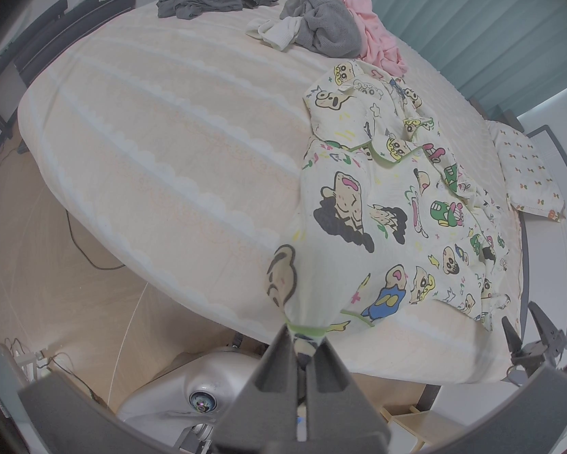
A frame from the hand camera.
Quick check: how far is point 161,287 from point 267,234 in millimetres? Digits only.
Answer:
113
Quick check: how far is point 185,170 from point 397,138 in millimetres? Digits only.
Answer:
282
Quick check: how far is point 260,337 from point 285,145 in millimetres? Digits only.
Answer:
194
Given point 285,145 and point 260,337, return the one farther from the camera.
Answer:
point 285,145
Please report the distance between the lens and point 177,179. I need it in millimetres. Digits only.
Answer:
149
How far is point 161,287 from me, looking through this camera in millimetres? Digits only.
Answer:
143
